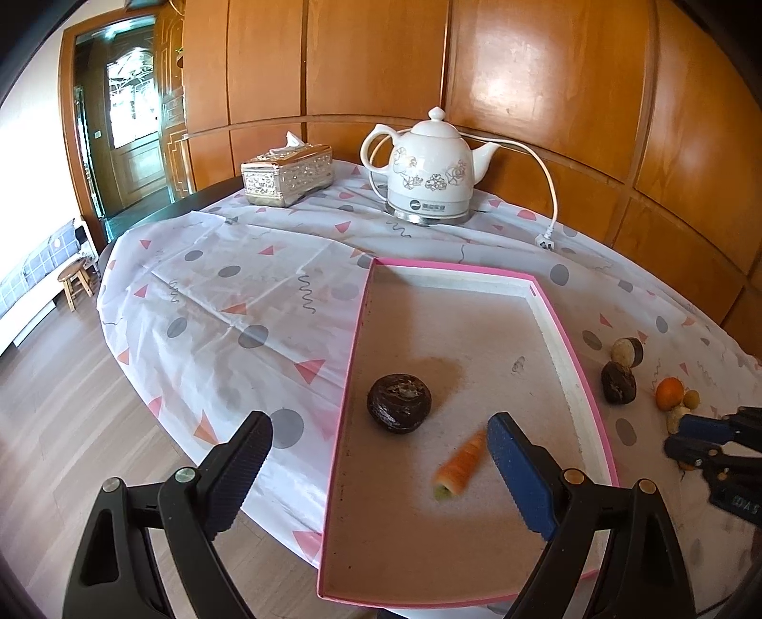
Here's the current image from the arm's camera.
Q: teleop here, will the dark round brown fruit at (398, 398) fit between the pads at 60mm open? (Y/N)
A: Y
Q: Length of the straight line joining the small orange carrot at (451, 480) and the shallow pink-rimmed rectangular tray at (480, 334) (millimeters)? Just the number.
A: 145
Q: Which one is less deep in the scene, the dark round brown fruit at (398, 398) or the shallow pink-rimmed rectangular tray at (480, 334)?
A: dark round brown fruit
